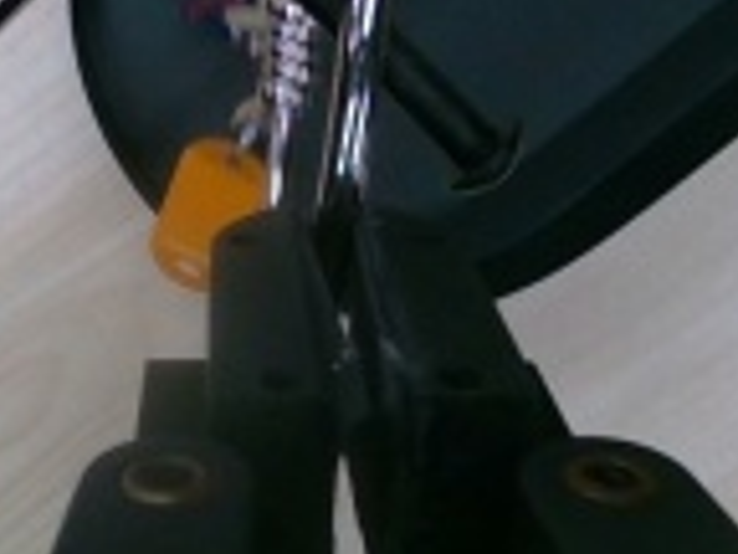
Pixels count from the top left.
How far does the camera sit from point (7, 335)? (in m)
0.286m
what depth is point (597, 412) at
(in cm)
31.8cm
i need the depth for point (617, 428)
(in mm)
321mm
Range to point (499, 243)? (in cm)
29.9cm
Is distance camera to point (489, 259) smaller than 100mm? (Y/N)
N
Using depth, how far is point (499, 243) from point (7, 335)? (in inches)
5.2in
